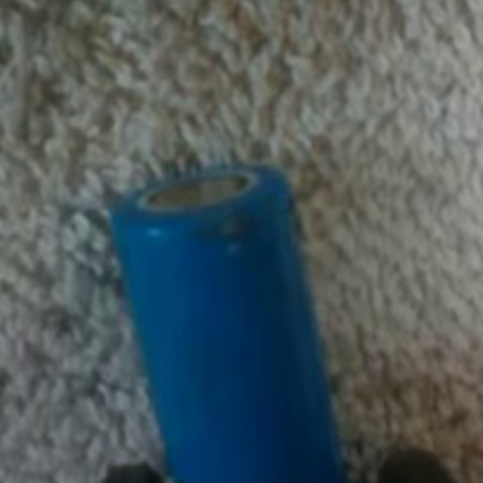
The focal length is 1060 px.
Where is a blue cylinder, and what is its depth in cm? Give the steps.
Pixel: (207, 240)
Opposite edges: (156, 411), (325, 379)
Size in the image = √((325 − 156)² + (411 − 379)²) = 172 px
Real size ≈ 1.4 cm
Distance from the camera = focal length × real size ÷ size in the image = 1060 × 1.4 ÷ 172 = 8.6 cm
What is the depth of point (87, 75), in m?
0.106
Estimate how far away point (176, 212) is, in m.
0.081
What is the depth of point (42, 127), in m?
0.108
